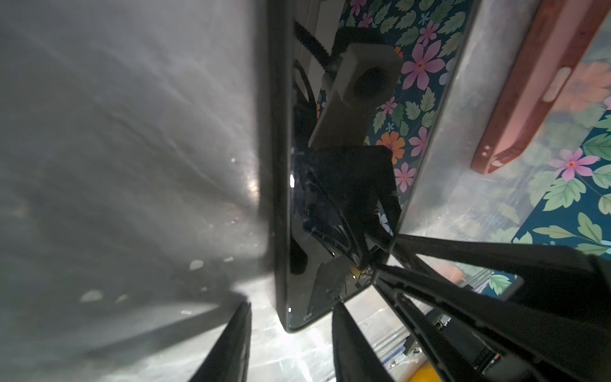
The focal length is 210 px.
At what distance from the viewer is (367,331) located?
215 mm

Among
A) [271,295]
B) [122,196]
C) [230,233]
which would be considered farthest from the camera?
[271,295]

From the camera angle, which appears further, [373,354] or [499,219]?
[499,219]

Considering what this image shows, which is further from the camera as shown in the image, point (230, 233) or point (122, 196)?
point (230, 233)

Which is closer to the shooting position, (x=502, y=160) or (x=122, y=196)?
(x=122, y=196)

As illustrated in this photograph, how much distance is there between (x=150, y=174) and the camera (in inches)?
2.12

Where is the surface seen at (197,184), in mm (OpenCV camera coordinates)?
(-27, -2, 61)

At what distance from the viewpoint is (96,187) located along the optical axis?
0.05m

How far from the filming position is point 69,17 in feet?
0.12

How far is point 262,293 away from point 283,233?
3.9 centimetres

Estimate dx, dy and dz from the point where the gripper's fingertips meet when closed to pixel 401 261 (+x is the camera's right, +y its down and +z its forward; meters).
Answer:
(0.065, -0.013, 0.033)

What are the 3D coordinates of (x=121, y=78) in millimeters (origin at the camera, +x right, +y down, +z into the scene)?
(-35, -22, 43)

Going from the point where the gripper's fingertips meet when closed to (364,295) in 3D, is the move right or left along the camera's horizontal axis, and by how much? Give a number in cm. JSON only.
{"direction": "right", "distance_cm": 5.6}

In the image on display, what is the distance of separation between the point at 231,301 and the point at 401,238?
97mm

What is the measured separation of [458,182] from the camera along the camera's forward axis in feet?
0.54

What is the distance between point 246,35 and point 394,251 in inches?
4.89

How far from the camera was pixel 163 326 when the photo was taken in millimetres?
77

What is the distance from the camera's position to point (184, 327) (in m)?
0.08

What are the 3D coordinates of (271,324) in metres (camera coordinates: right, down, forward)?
(-0.012, 0.067, 0.115)

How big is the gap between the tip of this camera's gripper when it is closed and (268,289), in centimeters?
1.5

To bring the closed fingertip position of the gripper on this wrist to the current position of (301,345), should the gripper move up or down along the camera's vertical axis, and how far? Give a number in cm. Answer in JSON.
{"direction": "down", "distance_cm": 4.8}

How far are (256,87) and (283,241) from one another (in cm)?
4.8

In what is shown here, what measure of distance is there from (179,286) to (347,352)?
0.196 feet

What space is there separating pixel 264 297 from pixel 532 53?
7.61 inches

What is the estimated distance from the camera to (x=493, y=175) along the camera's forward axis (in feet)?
0.67

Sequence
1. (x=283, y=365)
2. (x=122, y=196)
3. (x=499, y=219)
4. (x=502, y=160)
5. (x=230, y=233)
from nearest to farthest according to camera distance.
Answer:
1. (x=122, y=196)
2. (x=230, y=233)
3. (x=283, y=365)
4. (x=502, y=160)
5. (x=499, y=219)

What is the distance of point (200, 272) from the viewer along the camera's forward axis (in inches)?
2.97
